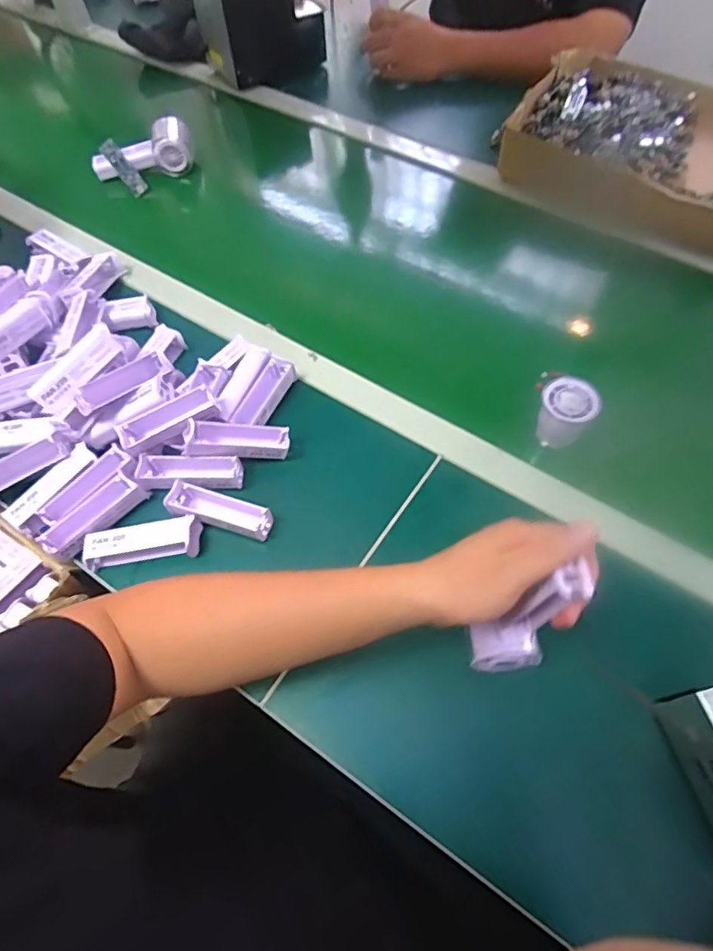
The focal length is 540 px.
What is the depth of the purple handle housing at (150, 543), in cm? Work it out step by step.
Edges: (82, 550), (201, 533)
Physical size ≈ 11.5 cm
Apparent size = √((201 - 82)² + (550 - 533)²) = 120 px
Depth = focal length × physical size / apparent size = 540 × 11.5 / 120 = 51.8 cm
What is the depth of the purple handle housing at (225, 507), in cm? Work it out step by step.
Edges: (165, 494), (272, 528)
Physical size ≈ 10.9 cm
Apparent size = √((272 - 165)² + (528 - 494)²) = 112 px
Depth = focal length × physical size / apparent size = 540 × 10.9 / 112 = 52.6 cm
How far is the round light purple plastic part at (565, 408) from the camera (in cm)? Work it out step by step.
Edges: (560, 375), (560, 448)
Physical size ≈ 7.7 cm
Apparent size = 448 - 375 = 73 px
Depth = focal length × physical size / apparent size = 540 × 7.7 / 73 = 57.0 cm
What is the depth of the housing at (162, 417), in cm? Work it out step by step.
Edges: (121, 446), (214, 398)
Physical size ≈ 10.4 cm
Apparent size = √((214 - 121)² + (446 - 398)²) = 105 px
Depth = focal length × physical size / apparent size = 540 × 10.4 / 105 = 53.5 cm
